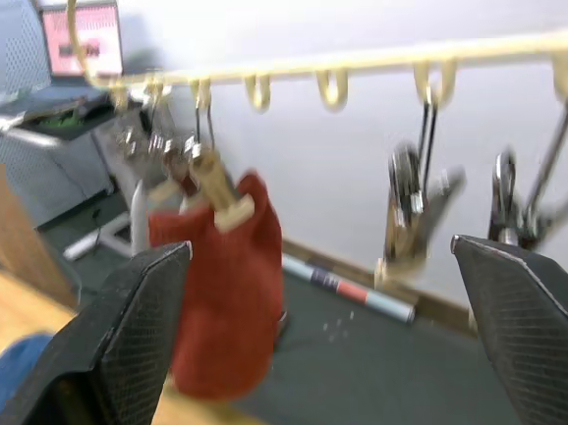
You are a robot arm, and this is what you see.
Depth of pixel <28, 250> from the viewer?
0.468 m
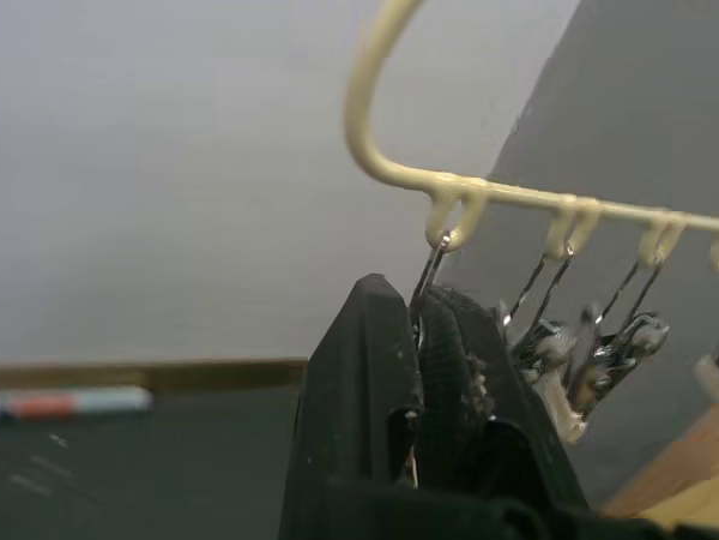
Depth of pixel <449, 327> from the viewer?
0.077 m
